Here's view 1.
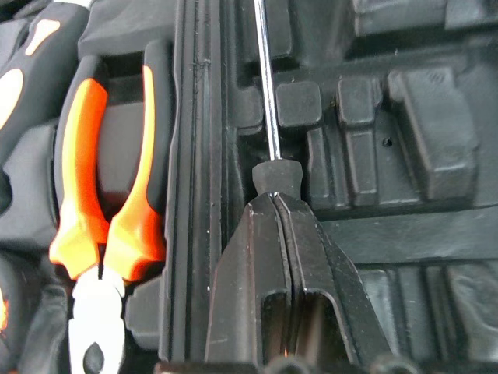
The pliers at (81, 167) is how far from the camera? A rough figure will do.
13 cm.
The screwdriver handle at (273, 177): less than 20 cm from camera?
Yes.
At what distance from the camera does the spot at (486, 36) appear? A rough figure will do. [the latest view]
13 cm.
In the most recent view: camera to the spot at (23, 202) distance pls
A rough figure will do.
13 cm.
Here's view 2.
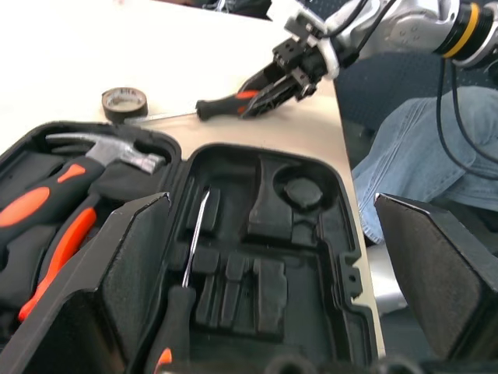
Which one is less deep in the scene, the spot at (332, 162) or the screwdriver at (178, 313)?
The screwdriver at (178, 313).
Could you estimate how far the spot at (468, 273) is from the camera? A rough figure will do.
6 cm.
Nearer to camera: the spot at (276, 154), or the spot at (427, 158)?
The spot at (276, 154).
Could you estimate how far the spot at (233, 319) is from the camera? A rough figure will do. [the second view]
19 cm.
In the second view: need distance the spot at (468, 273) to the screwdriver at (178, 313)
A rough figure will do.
16 cm.
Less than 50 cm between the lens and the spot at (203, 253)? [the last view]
Yes.
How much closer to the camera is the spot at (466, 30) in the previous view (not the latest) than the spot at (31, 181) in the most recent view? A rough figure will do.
12 cm.
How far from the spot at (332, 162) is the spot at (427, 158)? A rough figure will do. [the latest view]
57 cm.
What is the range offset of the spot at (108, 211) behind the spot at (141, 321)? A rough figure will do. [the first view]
2 cm.
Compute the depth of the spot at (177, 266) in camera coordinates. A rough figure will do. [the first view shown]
10 cm.
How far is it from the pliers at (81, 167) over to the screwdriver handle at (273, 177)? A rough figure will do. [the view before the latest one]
8 cm.
